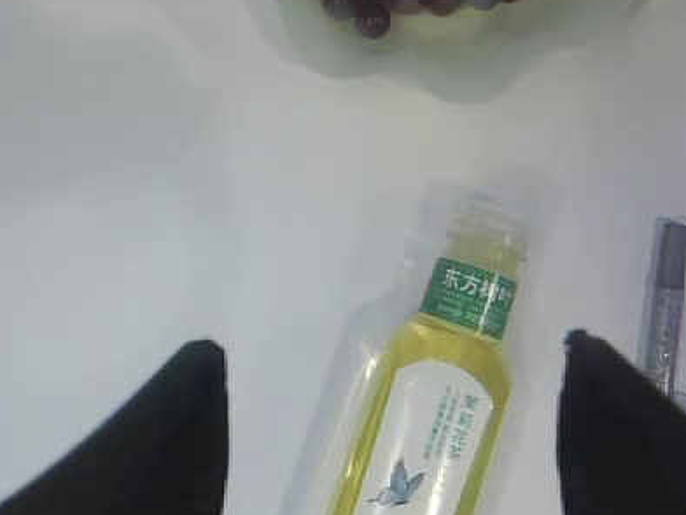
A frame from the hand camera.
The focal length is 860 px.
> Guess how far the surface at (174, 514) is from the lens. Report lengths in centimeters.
~9.8 centimeters
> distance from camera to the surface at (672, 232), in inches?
~16.9 inches
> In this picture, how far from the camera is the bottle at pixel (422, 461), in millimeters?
~373 millimeters
